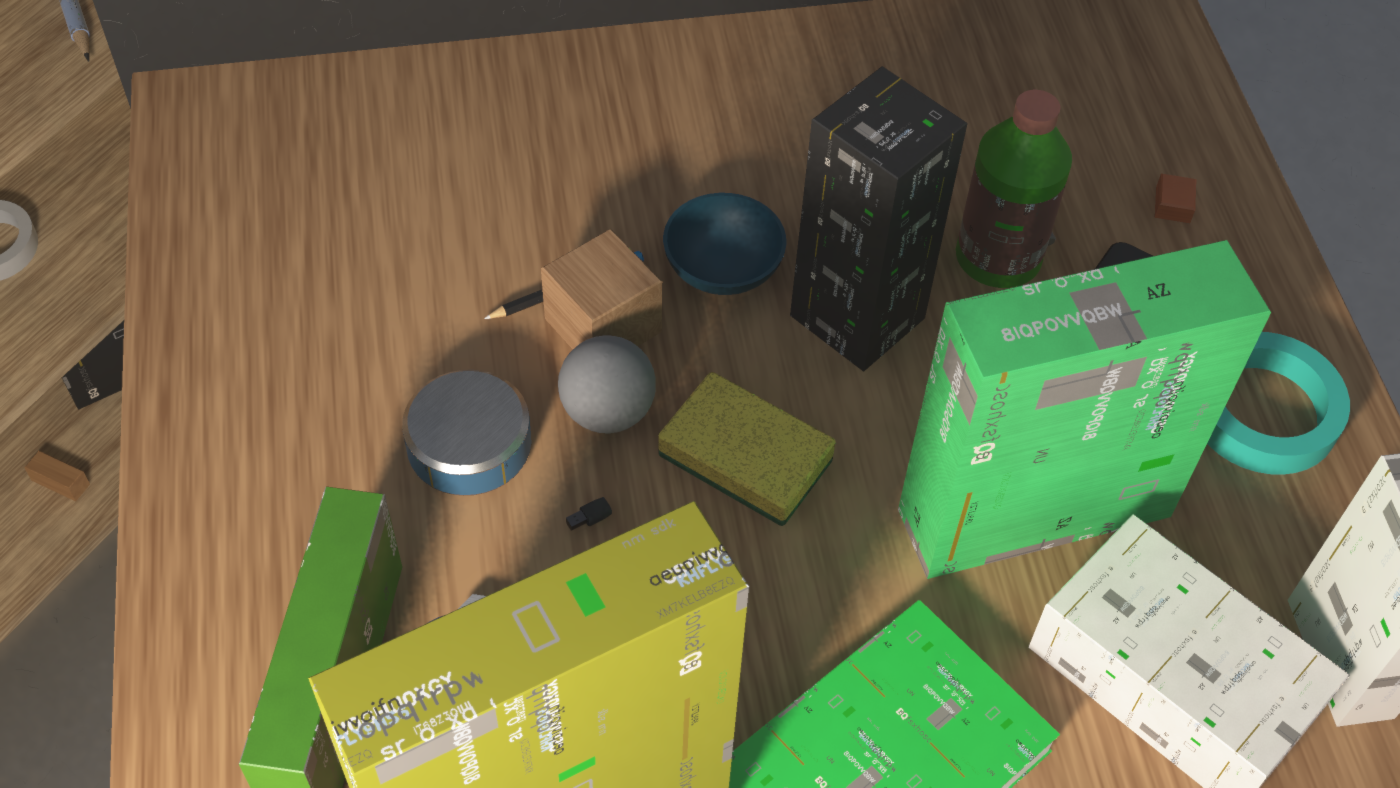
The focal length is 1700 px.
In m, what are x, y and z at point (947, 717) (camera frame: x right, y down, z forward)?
(0.151, 0.197, 1.035)

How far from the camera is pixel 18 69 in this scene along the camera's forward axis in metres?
1.70

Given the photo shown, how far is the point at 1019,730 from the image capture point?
103.1 centimetres

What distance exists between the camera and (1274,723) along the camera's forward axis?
100.1 centimetres

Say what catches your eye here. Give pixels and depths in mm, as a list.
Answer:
- sponge (746, 448): 1143 mm

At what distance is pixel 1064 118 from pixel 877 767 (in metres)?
0.59

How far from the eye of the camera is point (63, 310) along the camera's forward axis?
1.89 m

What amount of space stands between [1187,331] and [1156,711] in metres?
0.24

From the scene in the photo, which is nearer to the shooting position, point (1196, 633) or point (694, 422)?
point (1196, 633)

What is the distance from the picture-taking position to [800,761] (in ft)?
3.33

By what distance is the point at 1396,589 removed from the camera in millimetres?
972

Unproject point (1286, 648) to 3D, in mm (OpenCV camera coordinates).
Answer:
(355, 154, 1030)

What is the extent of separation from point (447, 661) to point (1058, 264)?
0.69m

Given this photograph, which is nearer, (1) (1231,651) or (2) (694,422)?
(1) (1231,651)

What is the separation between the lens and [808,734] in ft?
3.37

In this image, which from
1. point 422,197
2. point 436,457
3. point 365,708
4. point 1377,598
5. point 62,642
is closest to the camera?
point 365,708

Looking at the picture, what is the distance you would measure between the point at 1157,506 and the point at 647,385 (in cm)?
34.9

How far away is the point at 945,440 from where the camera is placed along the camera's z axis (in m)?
1.02
